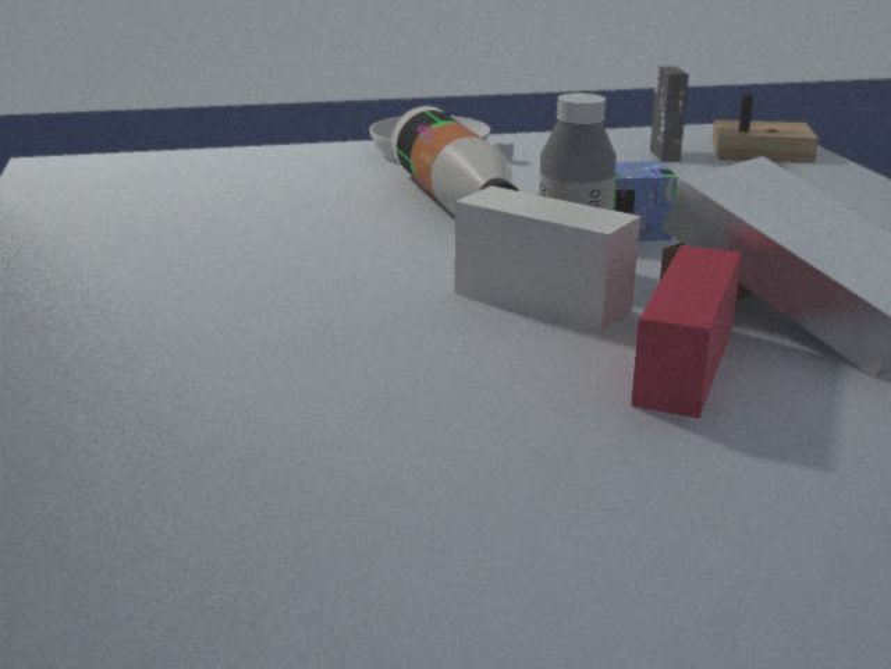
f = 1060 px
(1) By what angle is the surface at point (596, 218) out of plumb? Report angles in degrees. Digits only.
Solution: 90
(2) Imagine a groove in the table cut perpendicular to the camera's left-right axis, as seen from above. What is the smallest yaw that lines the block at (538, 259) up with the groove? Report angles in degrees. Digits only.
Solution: 55
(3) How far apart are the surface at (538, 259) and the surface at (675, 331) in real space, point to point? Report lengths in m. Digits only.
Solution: 0.139
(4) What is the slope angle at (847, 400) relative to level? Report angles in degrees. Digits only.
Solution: 0
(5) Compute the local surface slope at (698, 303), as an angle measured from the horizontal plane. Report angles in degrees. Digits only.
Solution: 0
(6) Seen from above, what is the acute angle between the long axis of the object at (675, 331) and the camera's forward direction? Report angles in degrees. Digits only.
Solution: 21
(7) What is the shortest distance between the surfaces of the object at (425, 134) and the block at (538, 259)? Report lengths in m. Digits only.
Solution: 0.063
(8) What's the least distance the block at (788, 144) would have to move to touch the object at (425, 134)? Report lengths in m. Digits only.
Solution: 0.249
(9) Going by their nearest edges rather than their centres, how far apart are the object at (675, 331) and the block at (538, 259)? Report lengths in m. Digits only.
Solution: 0.027
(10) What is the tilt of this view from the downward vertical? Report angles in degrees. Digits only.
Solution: 66
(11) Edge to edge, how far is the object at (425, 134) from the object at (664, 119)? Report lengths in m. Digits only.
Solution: 0.192
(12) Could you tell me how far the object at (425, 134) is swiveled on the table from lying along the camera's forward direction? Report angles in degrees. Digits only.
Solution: 19
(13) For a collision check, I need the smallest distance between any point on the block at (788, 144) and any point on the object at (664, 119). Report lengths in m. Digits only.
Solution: 0.038
